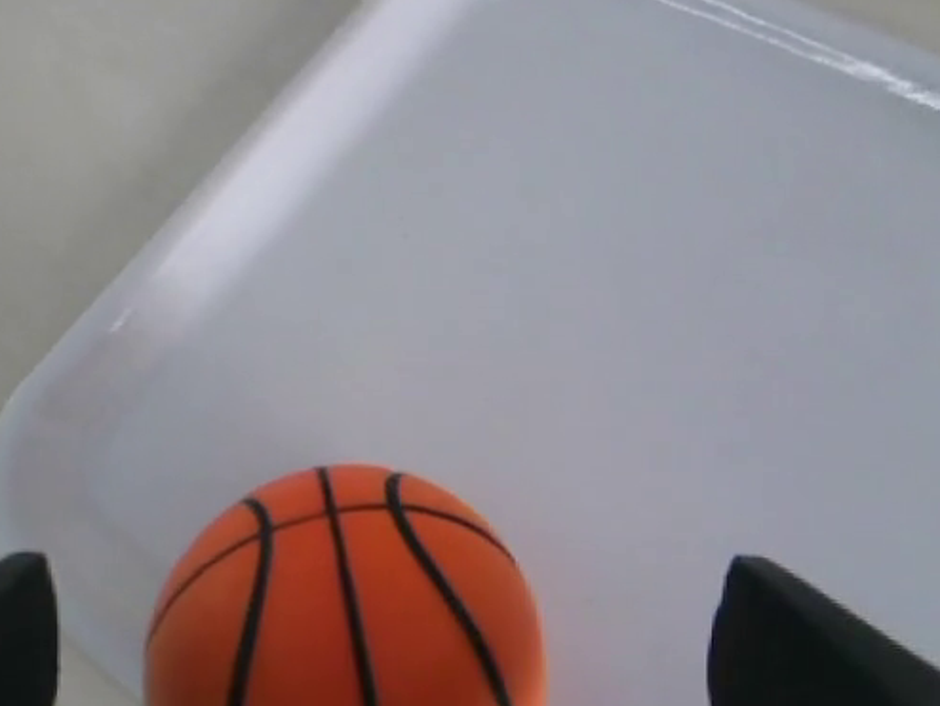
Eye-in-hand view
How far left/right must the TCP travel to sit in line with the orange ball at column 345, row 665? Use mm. Around 6 mm left.
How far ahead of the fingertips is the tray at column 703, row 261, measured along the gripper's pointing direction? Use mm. It's 82 mm.
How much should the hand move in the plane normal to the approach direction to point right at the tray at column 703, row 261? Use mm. Go 63 mm right and 27 mm up.
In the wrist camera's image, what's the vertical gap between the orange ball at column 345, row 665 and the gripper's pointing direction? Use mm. Nudge it 2 mm down.
